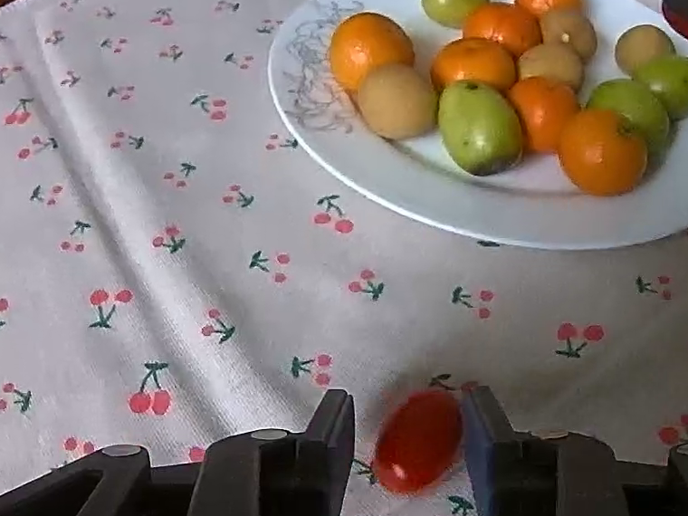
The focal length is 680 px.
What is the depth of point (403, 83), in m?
0.230
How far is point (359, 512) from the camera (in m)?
0.160
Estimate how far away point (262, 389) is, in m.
0.180
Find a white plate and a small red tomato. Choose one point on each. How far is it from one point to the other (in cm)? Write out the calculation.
White plate: pixel (521, 207), depth ≈ 22.0 cm
Small red tomato: pixel (415, 448), depth ≈ 15.5 cm
Offset across the image ≈ 7.0 cm
Depth offset = 22.0 − 15.5 = 6.5 cm
Total distance = √(offset across the image² + depth offset²) = √(7.0² + 6.5²) = 9.6 cm
